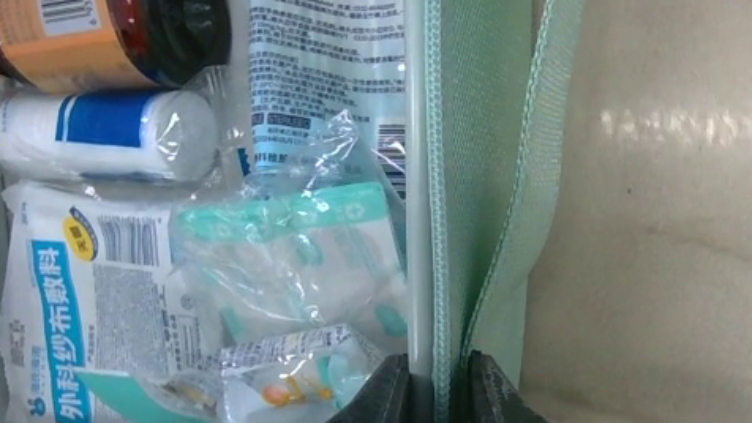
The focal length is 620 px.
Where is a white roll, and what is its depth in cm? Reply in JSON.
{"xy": [155, 136], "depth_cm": 19.2}
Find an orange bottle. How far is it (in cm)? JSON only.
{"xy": [127, 16], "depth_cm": 17.8}
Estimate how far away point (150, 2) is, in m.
0.179
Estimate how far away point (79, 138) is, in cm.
20.2
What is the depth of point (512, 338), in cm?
18.1
